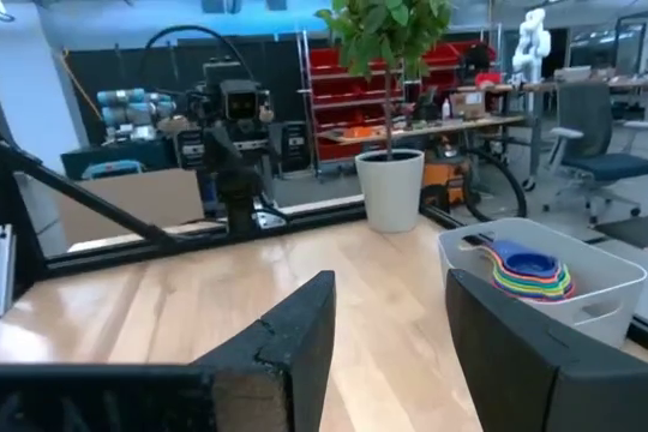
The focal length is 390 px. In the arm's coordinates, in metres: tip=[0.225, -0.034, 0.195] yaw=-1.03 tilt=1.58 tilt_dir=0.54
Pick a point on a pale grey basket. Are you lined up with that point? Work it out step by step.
Pale grey basket: at (599, 307)
Where the gripper would land if lowered straight down: below the image
Error right in the image ≈ 0.203 m
Error up in the image ≈ 0.213 m
Image right, in the arm's axes = (cos(yaw), sin(yaw)) = (cos(-1.03), sin(-1.03)) = (0.515, -0.857)
Image up, in the arm's axes = (-sin(yaw), cos(yaw)) = (0.857, 0.515)
Move = error right × image right + error up × image up = 0.203 × (0.515, -0.857) + 0.213 × (0.857, 0.515) = (0.287, -0.064) m
Goal = tip + move = (0.225, -0.034) + (0.287, -0.064) = (0.512, -0.098) m
Distance to move = √(0.287² + (-0.064)²) = 0.294 m
Lined up (within 0.02 m)? 0.294 ≥ 0.02, so no
